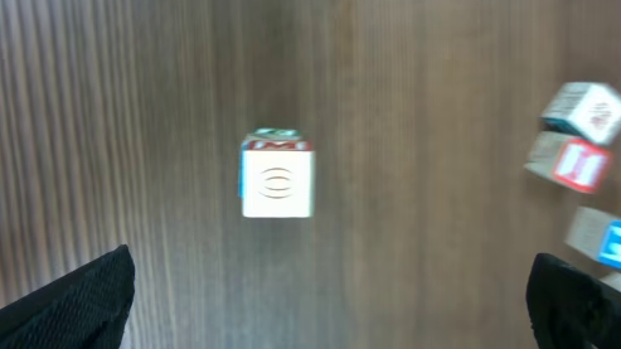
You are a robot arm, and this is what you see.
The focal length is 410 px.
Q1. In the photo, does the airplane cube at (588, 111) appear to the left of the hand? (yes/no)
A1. No.

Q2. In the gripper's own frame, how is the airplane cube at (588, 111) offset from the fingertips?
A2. 168 millimeters right; 32 millimeters down; 176 millimeters forward.

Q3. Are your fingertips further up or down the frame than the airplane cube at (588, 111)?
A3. Down.

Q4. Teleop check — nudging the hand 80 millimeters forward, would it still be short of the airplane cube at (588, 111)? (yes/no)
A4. Yes.

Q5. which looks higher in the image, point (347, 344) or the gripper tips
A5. The gripper tips.

